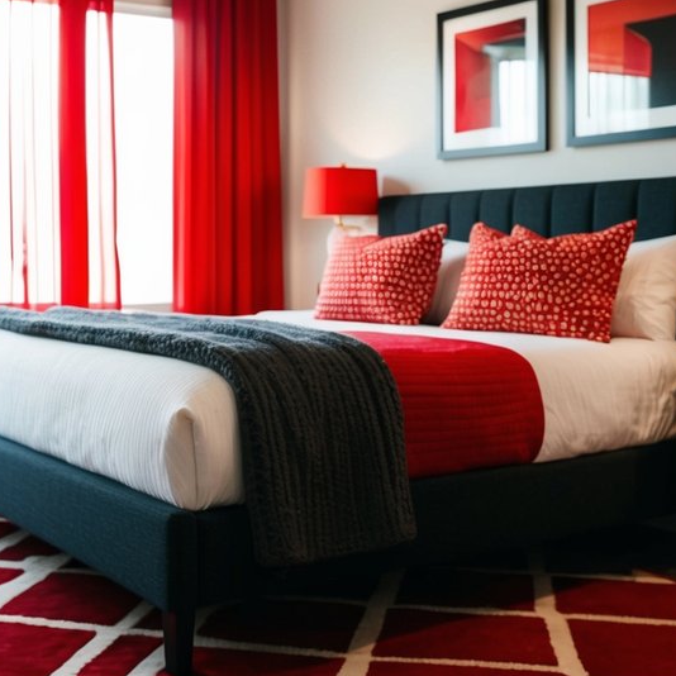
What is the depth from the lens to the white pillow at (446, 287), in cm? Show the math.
Edges: (458, 241), (435, 325)
True span parallel to the image plane ≈ 33.0 cm
Span in pixels = √((458 - 435)² + (325 - 241)²) = 87 px
Focal length ≈ 1150 px
Distance = focal length × true span / span in pixels = 1150 × 33.0 / 87 = 436.2 cm
